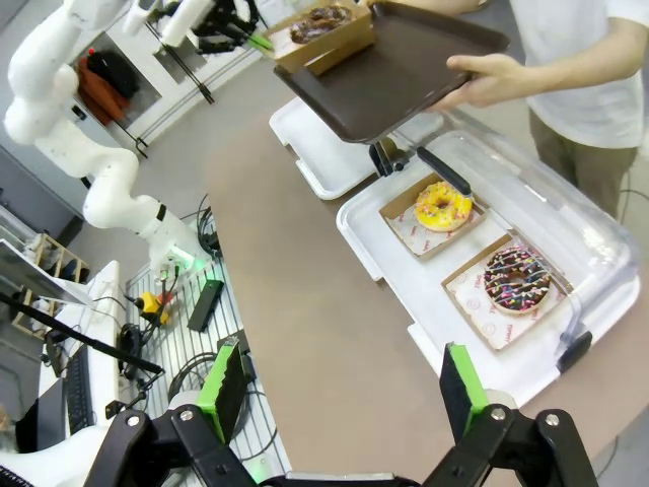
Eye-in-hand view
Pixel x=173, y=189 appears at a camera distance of 105.4 inches.
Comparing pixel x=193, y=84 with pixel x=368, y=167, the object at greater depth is pixel x=193, y=84.
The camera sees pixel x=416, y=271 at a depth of 21.8 inches.
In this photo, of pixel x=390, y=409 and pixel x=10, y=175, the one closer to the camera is pixel x=390, y=409.
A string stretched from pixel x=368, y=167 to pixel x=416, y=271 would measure 10.1 inches.
